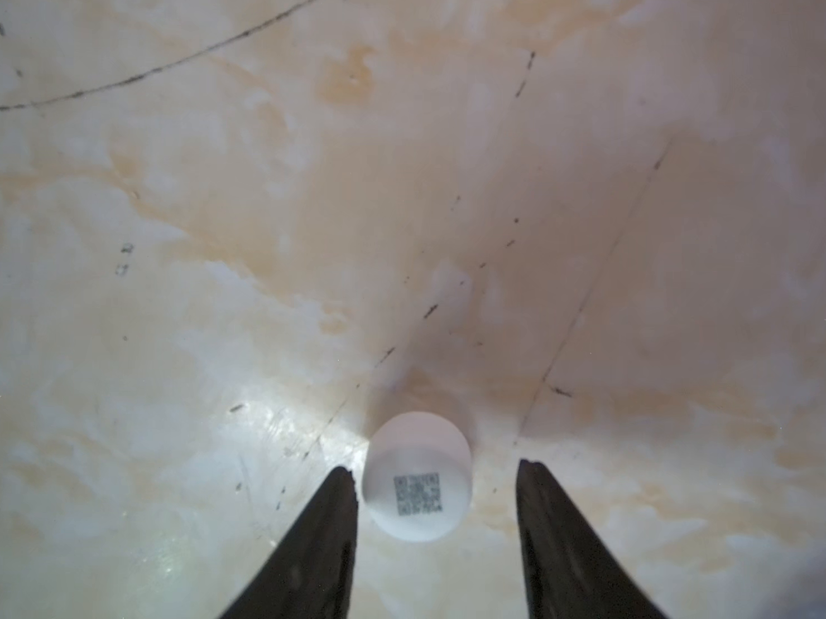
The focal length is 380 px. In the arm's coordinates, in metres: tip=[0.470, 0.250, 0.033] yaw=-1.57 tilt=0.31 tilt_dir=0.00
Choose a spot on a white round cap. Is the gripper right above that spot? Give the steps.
White round cap: pixel (416, 483)
Where the gripper would land: (438, 481)
Error right in the image ≈ -0.006 m
Error up in the image ≈ -0.001 m
Image right, in the arm's axes = (cos(yaw), sin(yaw)) = (cos(-1.57), sin(-1.57)) = (0.001, -1.000)
Image up, in the arm's axes = (-sin(yaw), cos(yaw)) = (1.000, 0.001)
Move = error right * image right + error up * image up = -0.006 * (0.001, -1.000) + (-0.001) * (1.000, 0.001) = (-0.001, 0.006) m
Goal = tip + move = (0.470, 0.250) + (-0.001, 0.006) = (0.469, 0.256) m
Distance to move = sqrt((-0.001)^2 + 0.006^2) = 0.006 m
Lined up (within 0.02 m)? 0.006 < 0.02, so yes
